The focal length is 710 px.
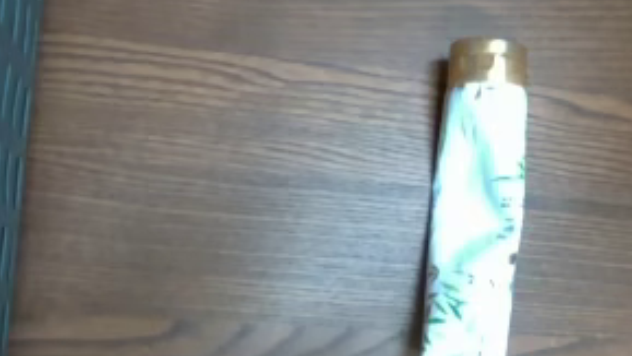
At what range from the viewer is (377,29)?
0.462m

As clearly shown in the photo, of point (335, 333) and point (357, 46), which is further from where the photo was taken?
point (357, 46)

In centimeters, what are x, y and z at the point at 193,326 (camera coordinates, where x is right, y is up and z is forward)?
(-7.1, -8.8, 42.8)

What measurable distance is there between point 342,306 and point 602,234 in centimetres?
17.9

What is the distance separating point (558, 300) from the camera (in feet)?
1.449

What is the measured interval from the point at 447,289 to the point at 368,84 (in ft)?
0.461

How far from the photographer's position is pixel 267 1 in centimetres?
46.0

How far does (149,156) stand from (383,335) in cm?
17.6

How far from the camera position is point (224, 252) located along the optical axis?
43.6 cm

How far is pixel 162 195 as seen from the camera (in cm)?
43.9

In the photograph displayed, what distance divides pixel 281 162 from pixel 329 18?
0.097 meters

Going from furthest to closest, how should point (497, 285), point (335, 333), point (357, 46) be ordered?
1. point (357, 46)
2. point (335, 333)
3. point (497, 285)

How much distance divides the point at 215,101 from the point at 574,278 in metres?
0.253

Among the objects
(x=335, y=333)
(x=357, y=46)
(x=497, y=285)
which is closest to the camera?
(x=497, y=285)

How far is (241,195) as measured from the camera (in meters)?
0.441

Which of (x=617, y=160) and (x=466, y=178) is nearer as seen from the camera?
(x=466, y=178)

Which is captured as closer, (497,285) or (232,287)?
(497,285)

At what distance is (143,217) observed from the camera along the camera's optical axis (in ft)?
1.432

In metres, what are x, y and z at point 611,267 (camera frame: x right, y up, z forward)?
(0.196, -0.059, 0.447)

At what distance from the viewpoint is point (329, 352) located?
1.410ft

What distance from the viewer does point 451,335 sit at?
394 millimetres

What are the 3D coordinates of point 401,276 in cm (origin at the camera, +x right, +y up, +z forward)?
(5.4, -6.1, 43.9)

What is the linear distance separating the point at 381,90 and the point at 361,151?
0.136 ft
